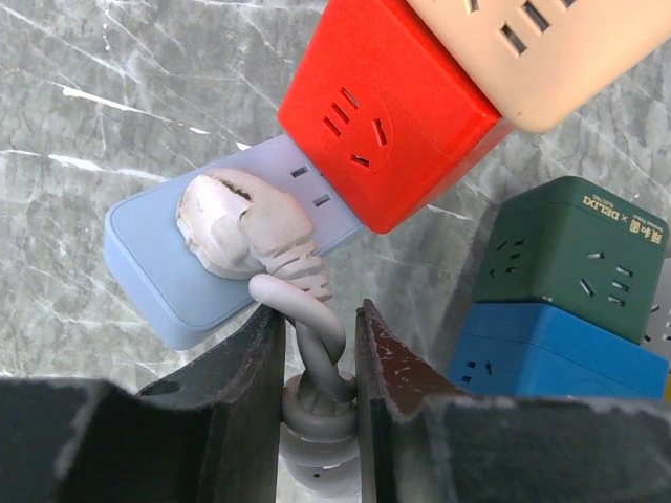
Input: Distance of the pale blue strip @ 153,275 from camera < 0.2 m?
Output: yes
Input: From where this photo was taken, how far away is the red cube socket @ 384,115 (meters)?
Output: It's about 0.129 m away.
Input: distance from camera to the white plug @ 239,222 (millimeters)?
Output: The white plug @ 239,222 sits about 118 mm away.
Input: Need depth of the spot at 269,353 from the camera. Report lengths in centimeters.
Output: Roughly 10.1 cm from the viewpoint.
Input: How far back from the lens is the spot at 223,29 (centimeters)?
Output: 26.7 cm.
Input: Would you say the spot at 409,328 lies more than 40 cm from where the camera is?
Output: no
